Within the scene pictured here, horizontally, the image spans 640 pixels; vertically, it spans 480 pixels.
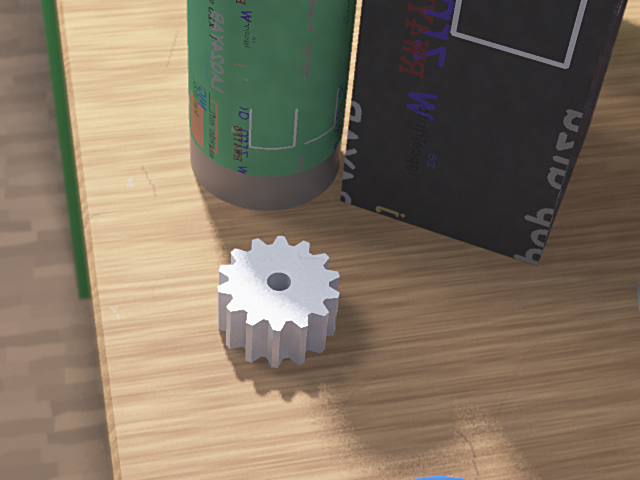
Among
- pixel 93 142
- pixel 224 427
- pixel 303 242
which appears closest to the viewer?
pixel 224 427

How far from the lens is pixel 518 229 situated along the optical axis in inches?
14.38

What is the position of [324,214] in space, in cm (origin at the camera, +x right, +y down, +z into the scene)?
(0.1, -0.8, 38.3)

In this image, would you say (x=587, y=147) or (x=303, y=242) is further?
(x=587, y=147)

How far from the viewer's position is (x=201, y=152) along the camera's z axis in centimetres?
37.7

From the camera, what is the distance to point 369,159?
36.9 cm

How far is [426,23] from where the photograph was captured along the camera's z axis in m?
0.326

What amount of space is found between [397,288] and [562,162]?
0.061 metres

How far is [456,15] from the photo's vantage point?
1.052 feet

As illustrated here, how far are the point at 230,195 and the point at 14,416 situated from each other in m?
0.746

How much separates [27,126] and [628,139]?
99.0 cm

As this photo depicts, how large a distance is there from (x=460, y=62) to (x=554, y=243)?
0.078 metres

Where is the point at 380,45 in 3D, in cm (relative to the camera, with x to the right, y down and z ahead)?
(1.6, -5.3, 33.7)

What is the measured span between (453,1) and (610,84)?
5.28 inches

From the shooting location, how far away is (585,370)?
13.74 inches

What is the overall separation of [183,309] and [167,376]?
0.024 metres

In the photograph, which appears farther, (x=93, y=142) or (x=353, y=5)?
(x=93, y=142)

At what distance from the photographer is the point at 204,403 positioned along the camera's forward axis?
33.3 centimetres

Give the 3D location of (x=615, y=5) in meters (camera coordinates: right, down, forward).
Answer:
(0.073, -0.058, 0.305)

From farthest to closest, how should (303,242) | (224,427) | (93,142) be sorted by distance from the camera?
(93,142)
(303,242)
(224,427)

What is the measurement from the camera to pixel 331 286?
34.5cm

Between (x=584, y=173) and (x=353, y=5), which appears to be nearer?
(x=353, y=5)

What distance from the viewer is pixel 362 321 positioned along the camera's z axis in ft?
1.167
